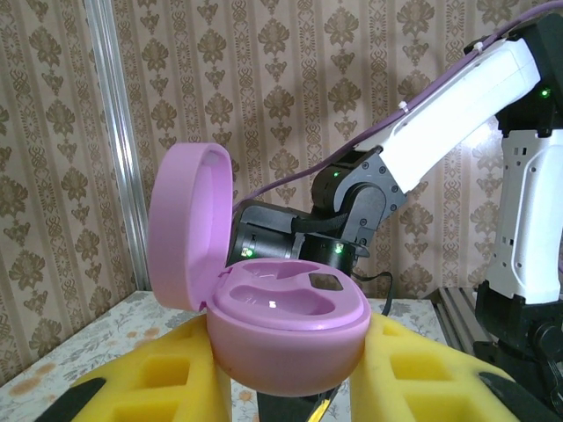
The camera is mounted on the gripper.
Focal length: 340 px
Estimate how far from the lens the spot at pixel column 100, row 268 is.
1. 0.782 m
2. 0.475 m

1.

How far is the spot at pixel column 132, row 189 to the charging case at column 290, row 330?
1. 1.242 m
2. 0.884 m

2.

What's the depth to the charging case at column 290, row 330?
1. 0.131 m
2. 0.067 m
3. 0.257 m

2.

Estimate the camera's range to the spot at pixel column 484, row 54.
1. 0.075 m
2. 0.159 m
3. 0.337 m

3.

the camera and the spot at pixel column 69, row 356 less than 0.94 m apart?
1. Yes
2. No

1.

distance from camera to the spot at pixel column 164, row 297?
1. 0.106 m
2. 0.074 m

2.

What depth would a depth sensor at the camera report for the spot at pixel column 394, row 63?
1. 0.394 m
2. 0.227 m
3. 0.685 m

3.

